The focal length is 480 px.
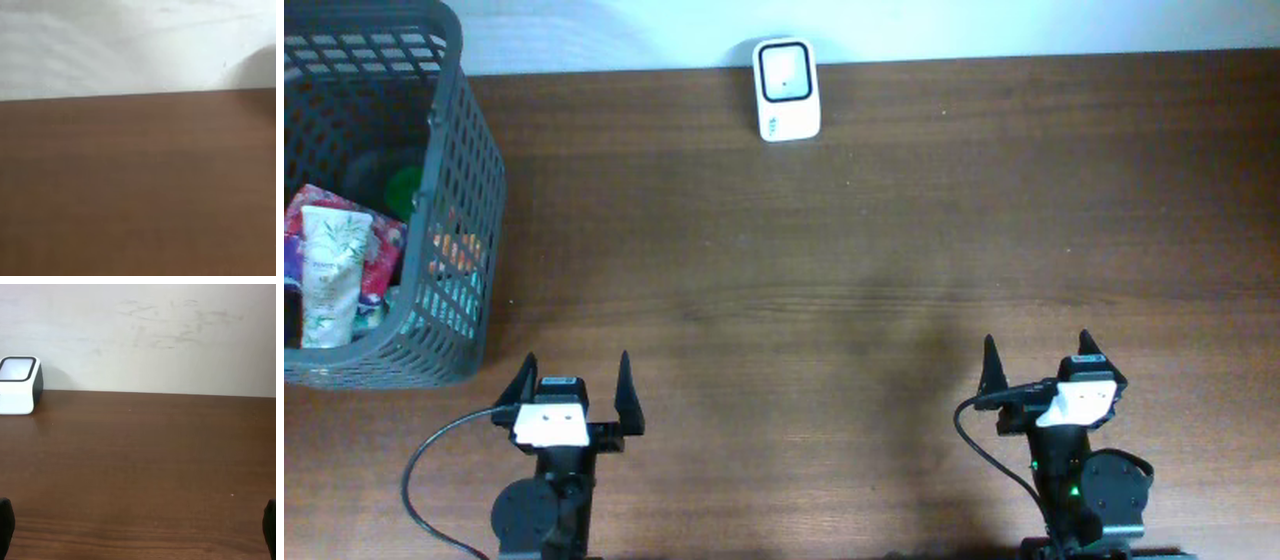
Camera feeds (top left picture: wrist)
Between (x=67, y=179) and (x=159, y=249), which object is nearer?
(x=159, y=249)

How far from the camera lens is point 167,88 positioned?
0.636m

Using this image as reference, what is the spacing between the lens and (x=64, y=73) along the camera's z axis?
0.621 m

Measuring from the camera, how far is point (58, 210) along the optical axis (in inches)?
16.26

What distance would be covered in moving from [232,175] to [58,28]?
0.946 feet

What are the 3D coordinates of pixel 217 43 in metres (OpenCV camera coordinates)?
(0.100, -0.119, 0.609)

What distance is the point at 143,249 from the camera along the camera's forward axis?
0.366 meters

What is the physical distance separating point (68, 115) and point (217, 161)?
0.203 metres

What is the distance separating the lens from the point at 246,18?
0.595m

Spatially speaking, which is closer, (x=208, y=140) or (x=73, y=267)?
(x=73, y=267)

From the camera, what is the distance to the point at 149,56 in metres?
0.614

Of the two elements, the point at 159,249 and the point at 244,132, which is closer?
the point at 159,249

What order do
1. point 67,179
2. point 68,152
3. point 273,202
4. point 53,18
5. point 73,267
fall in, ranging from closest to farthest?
point 73,267 < point 273,202 < point 67,179 < point 68,152 < point 53,18

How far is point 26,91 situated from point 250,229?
0.367 metres

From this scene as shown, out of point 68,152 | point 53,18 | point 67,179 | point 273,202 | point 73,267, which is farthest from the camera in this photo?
point 53,18

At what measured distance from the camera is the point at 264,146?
504 millimetres

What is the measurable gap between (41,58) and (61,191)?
234 mm

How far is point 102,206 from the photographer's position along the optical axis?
1.365 ft

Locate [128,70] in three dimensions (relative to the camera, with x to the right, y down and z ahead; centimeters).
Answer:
(-1.3, -8.6, 62.2)

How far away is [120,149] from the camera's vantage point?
0.506 m

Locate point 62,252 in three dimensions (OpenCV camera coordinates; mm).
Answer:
(-59, 89, 366)

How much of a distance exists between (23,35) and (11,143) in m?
0.151

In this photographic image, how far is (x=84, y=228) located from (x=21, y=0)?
316mm
